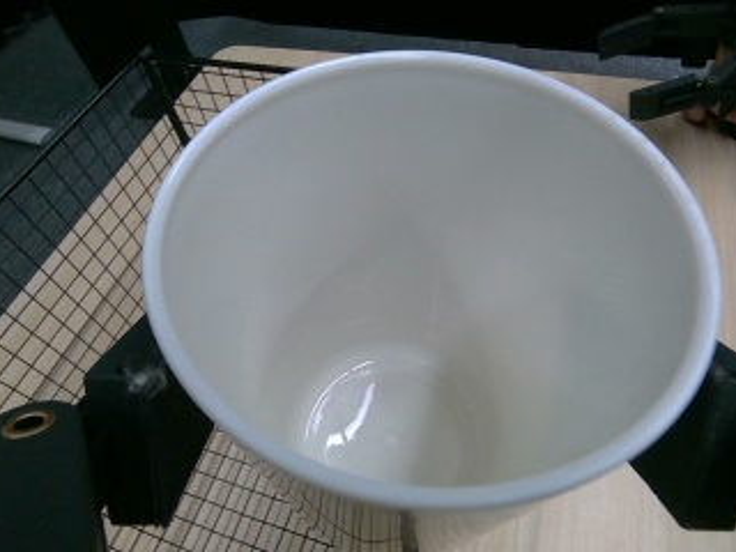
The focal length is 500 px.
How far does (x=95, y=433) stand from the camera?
2.60 inches

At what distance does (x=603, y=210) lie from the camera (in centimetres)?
7.0

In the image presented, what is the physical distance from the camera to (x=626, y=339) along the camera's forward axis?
68mm

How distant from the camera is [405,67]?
0.070m

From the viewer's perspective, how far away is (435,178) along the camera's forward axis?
8.4 cm

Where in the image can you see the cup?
(433, 286)

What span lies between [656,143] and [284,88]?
17.58 inches

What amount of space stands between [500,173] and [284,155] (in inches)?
1.34

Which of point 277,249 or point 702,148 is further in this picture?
point 702,148

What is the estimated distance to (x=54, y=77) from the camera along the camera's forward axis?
189.3cm

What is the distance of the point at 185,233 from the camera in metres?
0.061

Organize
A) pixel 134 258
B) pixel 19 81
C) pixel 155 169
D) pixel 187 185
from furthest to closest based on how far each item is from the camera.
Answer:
pixel 19 81 → pixel 155 169 → pixel 134 258 → pixel 187 185

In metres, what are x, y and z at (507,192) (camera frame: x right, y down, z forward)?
(0.023, -0.014, 0.082)

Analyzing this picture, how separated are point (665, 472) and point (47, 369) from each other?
384 millimetres

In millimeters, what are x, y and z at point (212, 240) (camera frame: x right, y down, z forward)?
(-21, -5, 69)

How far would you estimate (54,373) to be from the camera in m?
0.343

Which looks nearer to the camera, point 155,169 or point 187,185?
point 187,185

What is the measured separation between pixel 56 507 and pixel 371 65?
65 mm
